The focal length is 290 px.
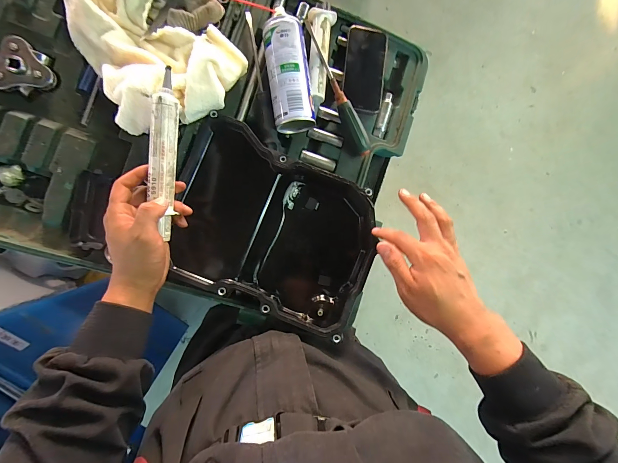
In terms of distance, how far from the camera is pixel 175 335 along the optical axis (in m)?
1.124

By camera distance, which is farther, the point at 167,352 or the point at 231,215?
the point at 167,352

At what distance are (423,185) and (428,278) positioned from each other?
54.47 inches

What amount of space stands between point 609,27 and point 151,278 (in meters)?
2.722

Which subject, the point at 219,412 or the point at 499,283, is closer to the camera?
the point at 219,412

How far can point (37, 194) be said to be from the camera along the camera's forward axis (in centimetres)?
44.5

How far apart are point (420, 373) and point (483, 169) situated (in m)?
1.199

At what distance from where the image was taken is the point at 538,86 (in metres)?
1.702

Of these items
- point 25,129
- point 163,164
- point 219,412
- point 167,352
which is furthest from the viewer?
point 167,352

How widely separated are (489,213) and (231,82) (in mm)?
1711

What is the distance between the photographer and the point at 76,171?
1.393ft

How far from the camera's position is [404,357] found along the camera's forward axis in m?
1.617

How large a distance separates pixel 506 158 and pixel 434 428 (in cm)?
188.8

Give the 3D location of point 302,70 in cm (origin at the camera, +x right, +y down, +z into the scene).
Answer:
(-1.1, -25.0, 44.9)

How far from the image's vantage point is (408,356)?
5.283ft

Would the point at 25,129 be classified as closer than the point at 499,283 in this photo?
Yes

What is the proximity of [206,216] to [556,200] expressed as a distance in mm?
2101

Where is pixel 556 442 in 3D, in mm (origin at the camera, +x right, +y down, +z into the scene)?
(238, 203, 284)

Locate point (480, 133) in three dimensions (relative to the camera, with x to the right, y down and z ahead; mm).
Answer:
(973, -557, 1654)

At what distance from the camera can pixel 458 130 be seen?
5.318 feet

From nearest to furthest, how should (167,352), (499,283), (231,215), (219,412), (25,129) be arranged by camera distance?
1. (219,412)
2. (25,129)
3. (231,215)
4. (167,352)
5. (499,283)

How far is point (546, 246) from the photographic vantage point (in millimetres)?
1785

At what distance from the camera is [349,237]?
500 mm
